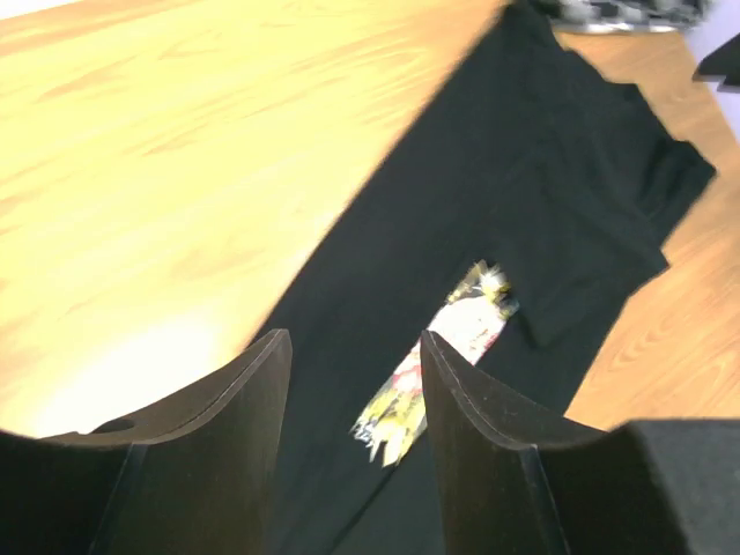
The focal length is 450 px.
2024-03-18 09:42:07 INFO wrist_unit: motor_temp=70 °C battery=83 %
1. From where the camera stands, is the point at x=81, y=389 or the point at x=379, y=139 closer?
point at x=81, y=389
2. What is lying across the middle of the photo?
It is a black piece of clothing that looks like a T-shirt with a colourful print.
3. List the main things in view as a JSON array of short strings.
["black garment with a print", "wood-grain surface", "black gripper fingers", "blurry grey and black object at the top right", "dark object at the right edge"]
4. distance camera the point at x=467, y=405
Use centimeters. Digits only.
9
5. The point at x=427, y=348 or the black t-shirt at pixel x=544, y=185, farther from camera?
black t-shirt at pixel x=544, y=185
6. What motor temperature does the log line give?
The log line gives a motor temperature of 70 °C.
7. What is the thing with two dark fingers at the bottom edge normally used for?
It is used for grasping and picking up objects.
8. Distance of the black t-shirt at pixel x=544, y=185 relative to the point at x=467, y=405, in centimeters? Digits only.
43
